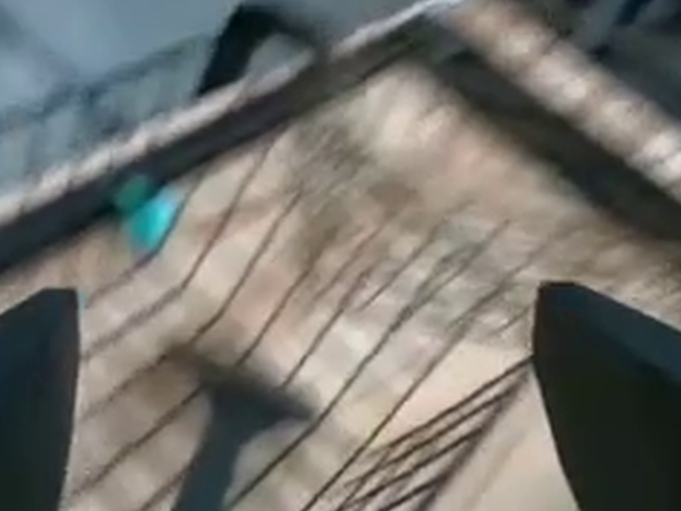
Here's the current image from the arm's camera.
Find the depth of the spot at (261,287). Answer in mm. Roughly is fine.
537
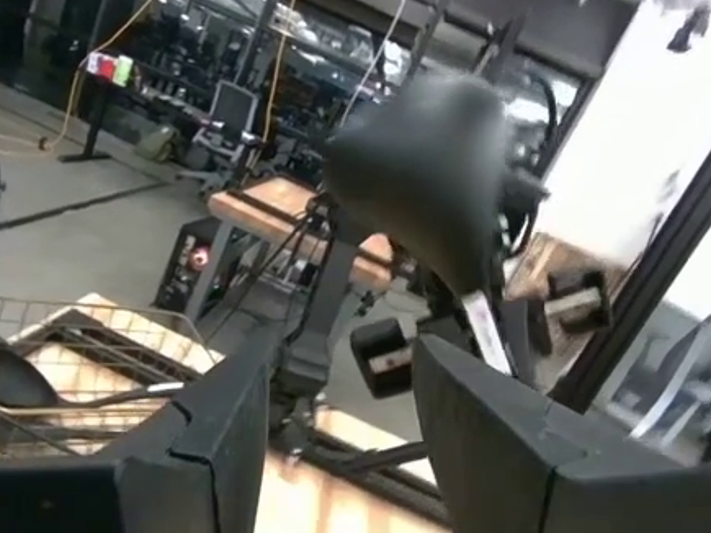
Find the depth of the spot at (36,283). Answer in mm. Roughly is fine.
2448
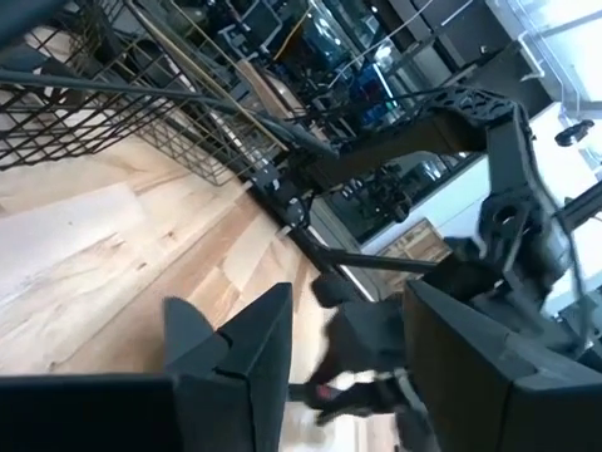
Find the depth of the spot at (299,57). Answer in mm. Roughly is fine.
4547
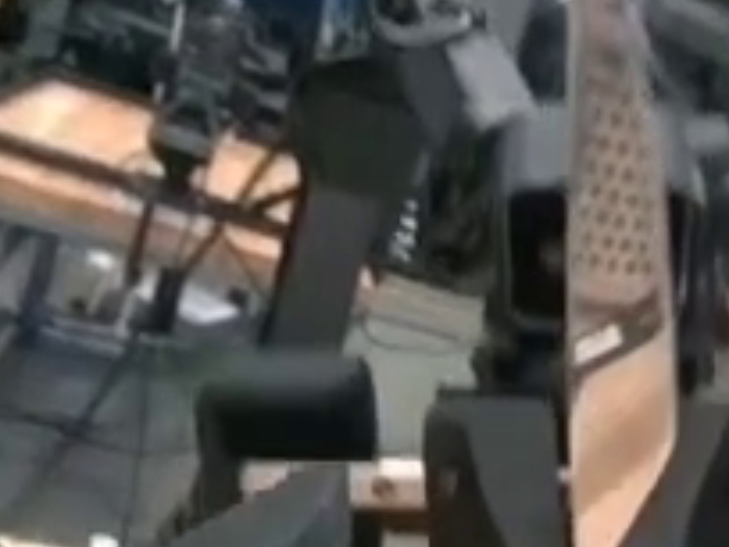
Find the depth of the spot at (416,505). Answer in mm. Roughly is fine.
285
